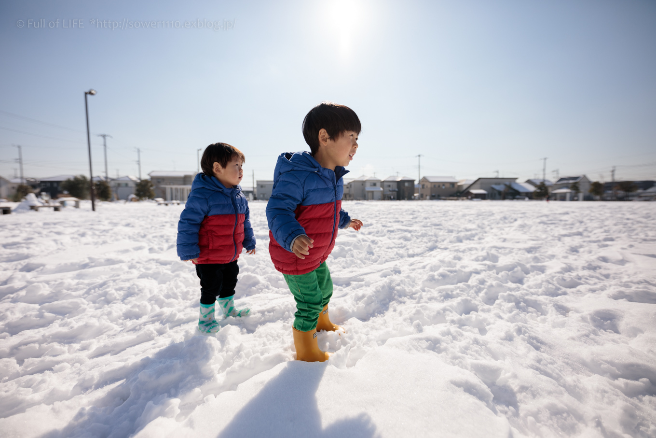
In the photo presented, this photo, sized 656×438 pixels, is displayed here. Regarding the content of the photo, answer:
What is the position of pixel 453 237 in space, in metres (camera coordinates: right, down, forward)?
(2.58, 0.38, 5.13)

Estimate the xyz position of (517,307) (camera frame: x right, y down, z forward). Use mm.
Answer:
(1640, 765, 2164)

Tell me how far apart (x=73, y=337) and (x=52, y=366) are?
1.15 ft

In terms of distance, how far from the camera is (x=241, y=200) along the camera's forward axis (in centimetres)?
215

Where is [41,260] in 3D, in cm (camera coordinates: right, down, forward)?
(-388, 56, 338)

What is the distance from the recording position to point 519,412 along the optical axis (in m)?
1.14

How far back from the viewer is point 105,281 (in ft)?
9.04

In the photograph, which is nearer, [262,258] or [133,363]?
[133,363]

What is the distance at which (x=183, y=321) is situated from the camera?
2076mm

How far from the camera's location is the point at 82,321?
79.1 inches

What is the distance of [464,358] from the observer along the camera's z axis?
1470 millimetres

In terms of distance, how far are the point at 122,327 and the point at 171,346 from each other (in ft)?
2.45

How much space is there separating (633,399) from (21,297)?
14.9 feet

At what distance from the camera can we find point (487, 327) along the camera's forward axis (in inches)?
72.2

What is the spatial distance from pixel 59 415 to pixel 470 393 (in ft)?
6.34

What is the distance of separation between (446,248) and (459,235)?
128 centimetres

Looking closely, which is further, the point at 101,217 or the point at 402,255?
the point at 101,217

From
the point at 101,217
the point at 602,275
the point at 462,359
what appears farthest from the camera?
the point at 101,217

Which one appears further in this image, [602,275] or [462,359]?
[602,275]

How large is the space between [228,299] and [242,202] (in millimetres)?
834

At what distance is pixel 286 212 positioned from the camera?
1.42 m

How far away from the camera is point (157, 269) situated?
3129 mm

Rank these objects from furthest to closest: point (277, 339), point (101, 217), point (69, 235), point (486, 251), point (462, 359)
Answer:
point (101, 217)
point (69, 235)
point (486, 251)
point (277, 339)
point (462, 359)
